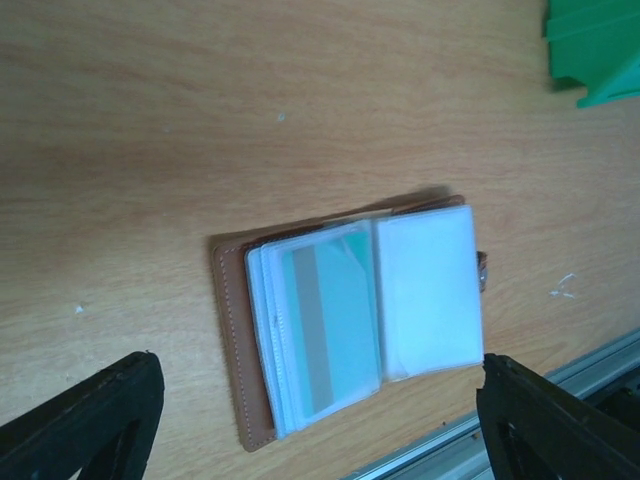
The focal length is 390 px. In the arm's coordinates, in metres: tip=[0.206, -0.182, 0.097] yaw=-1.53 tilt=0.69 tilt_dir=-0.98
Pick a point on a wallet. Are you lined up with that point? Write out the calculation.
Wallet: pixel (290, 280)
Where the gripper would land, going straight down: (201, 295)
Offset right in the picture: about 0.036 m
Offset up in the picture: about 0.005 m
Picture right, in the arm's axes = (cos(yaw), sin(yaw)) = (cos(-1.53), sin(-1.53)) = (0.041, -0.999)
Picture up, in the arm's axes = (-sin(yaw), cos(yaw)) = (0.999, 0.041)
Move = offset right * picture right + offset up * picture up = 0.036 * (0.041, -0.999) + 0.005 * (0.999, 0.041) = (0.006, -0.036) m
New position = tip + move = (0.206, -0.182) + (0.006, -0.036) = (0.212, -0.218) m
Length of the move = sqrt(0.006^2 + (-0.036)^2) = 0.036 m
Lined up (within 0.02 m)? 0.036 >= 0.02, so no
